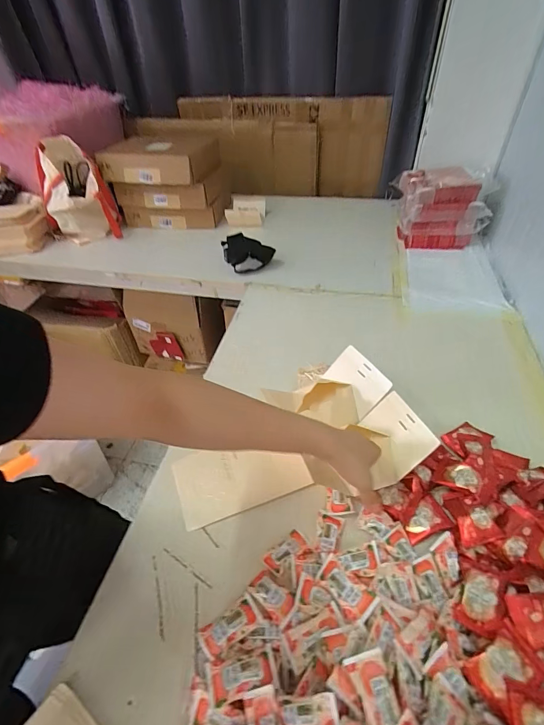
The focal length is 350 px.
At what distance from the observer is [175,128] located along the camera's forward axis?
56.10 inches

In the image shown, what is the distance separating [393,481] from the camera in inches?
21.27

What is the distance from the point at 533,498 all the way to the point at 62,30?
204.8 cm

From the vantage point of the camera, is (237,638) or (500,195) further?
(500,195)

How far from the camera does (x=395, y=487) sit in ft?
1.815

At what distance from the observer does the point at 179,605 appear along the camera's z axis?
46.8 centimetres

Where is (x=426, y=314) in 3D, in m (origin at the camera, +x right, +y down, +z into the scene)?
(0.397, -0.124, 0.903)

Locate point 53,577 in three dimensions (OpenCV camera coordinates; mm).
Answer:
(-281, 275, 452)

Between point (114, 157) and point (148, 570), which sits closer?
point (148, 570)

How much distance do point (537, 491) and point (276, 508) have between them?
15.48 inches

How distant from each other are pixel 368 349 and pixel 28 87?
4.811 feet

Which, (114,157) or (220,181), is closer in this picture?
(114,157)

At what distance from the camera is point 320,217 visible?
135.9cm

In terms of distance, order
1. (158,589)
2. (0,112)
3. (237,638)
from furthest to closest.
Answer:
(0,112)
(158,589)
(237,638)

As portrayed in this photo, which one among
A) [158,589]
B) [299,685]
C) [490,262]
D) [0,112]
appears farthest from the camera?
[0,112]

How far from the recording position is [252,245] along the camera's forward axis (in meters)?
1.051

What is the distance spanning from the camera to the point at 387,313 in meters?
0.925

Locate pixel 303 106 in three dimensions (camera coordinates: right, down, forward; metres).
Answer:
(0.115, -0.947, 1.269)

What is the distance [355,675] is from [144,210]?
53.45 inches

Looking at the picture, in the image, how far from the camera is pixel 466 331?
0.847 m

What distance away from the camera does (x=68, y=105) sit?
3.685 ft

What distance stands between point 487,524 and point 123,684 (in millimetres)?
497

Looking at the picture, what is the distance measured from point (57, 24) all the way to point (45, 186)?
703 millimetres
